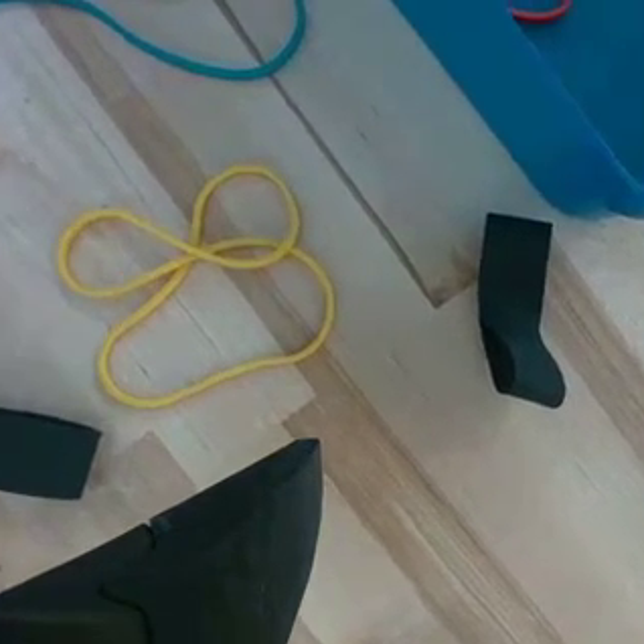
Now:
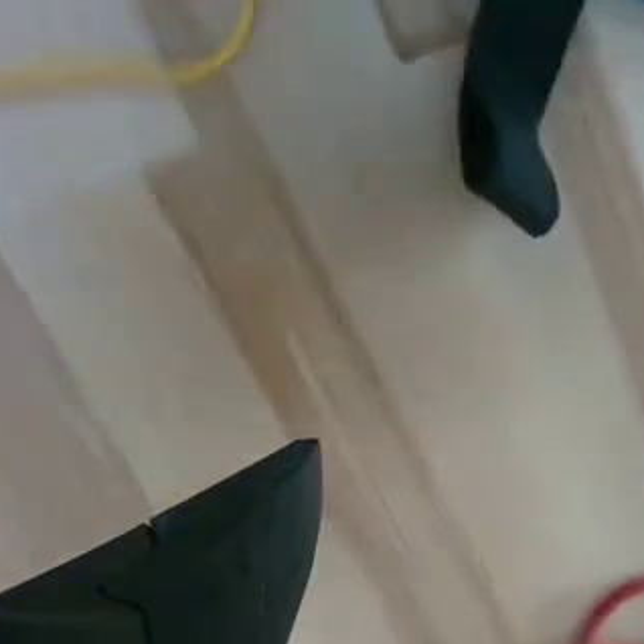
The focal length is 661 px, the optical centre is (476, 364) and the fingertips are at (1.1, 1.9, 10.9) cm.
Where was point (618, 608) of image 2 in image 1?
out of view
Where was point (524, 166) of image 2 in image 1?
[532, 363]
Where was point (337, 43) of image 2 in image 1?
[391, 308]
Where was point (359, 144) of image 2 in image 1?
[419, 370]
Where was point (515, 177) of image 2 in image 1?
[527, 373]
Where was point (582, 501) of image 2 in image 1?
[641, 586]
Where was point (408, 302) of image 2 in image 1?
[474, 469]
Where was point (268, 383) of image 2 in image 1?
[389, 544]
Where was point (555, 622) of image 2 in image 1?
out of view
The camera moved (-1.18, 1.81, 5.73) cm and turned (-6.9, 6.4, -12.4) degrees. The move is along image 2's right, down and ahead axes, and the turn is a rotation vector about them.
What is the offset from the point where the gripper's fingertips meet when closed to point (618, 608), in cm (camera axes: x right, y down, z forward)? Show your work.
Same point in image 1: out of view, so can't triangulate
Depth: about 17.6 cm
Right of the camera = (x - centre x) * depth / focal length = (618 - 476) * 17.6 / 661 = 3.8 cm
Down from the camera = (y - centre y) * depth / focal length = (608 - 364) * 17.6 / 661 = 6.5 cm
From the fingertips = (right, down, depth) - fingertips = (3.8, 6.5, 17.6) - (1.1, 1.9, 10.9) = (2.7, 4.6, 6.7) cm
Would the fingertips close on that exact spot? no
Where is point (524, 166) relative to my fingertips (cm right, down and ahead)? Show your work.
Same point in image 1: (532, 363)
Lens distortion: small
Corrected for the turn = (532, 363) rotated by (6.9, -6.4, 12.4) degrees = (466, 288)
Parallax in y = 288 - 166 = 122 px
Pixels from centre = 288 - 364 = -76 px
Depth = (focal length * move down - pixels from centre * move ahead) / parallax = (661 * 1.81 - (-76) * 5.73) / 122 = (1196.41 - (-435.48)) / 122 = 1631.89 / 122 = 13.4 cm
Right of the camera = (x - centre x) * depth / focal length = (524 - 476) * 13.4 / 661 = 1.0 cm
Down from the camera = (y - centre y) * depth / focal length = (166 - 364) * 13.4 / 661 = -4.0 cm
From the fingertips = (right, down, depth) - fingertips = (1.0, -4.0, 13.4) - (1.1, 1.9, 10.9) = (-0.1, -5.9, 2.5) cm
Would the fingertips close on that exact spot? no
